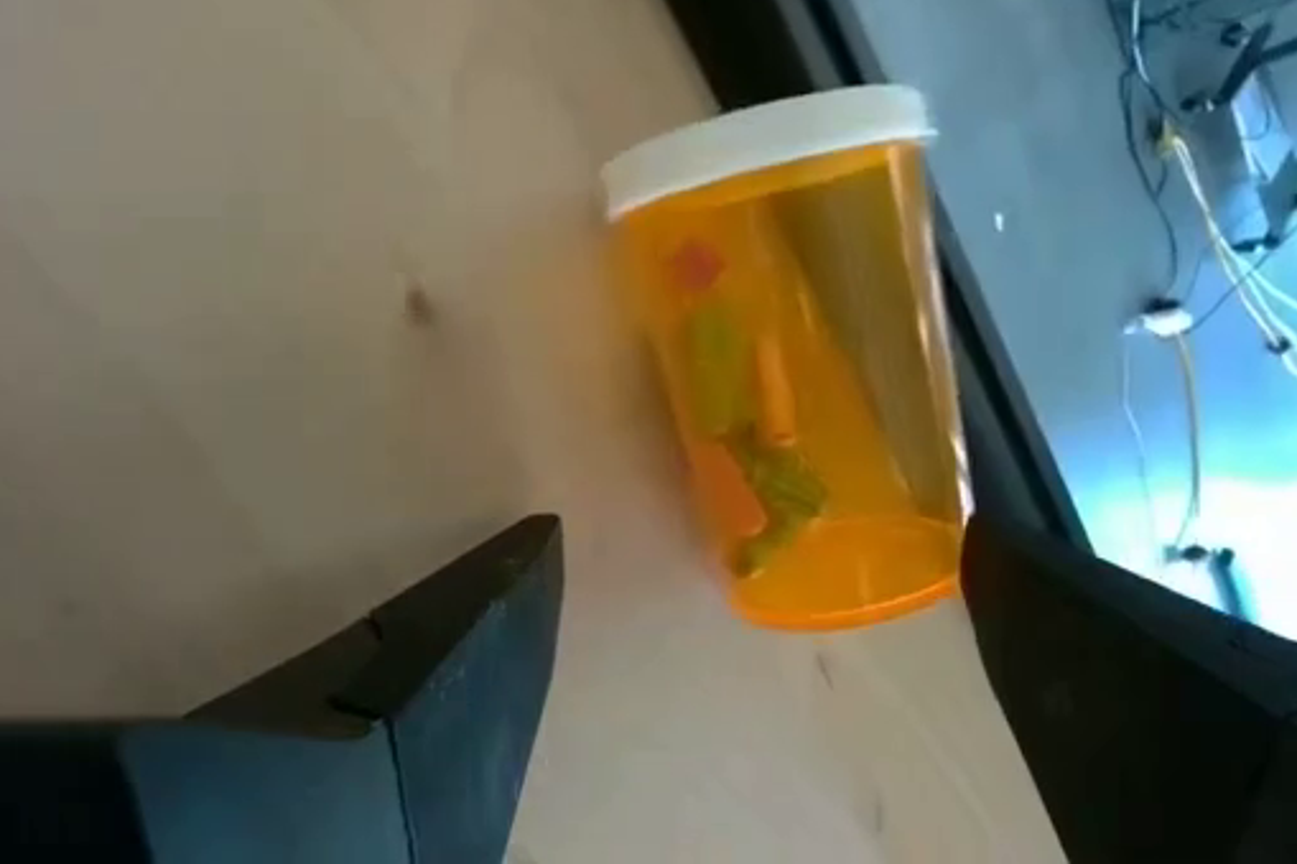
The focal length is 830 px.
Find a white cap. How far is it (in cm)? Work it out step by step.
Position in the image: (791, 128)
Edge pixels: (605, 182), (923, 101)
Size in pixels = √((923 − 605)² + (182 − 101)²) = 328 px
Real size ≈ 4.3 cm
Depth = focal length × real size / size in pixels = 830 × 4.3 / 328 = 10.9 cm
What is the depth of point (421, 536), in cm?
10.8
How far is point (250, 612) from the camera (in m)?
0.094
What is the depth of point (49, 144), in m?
0.083
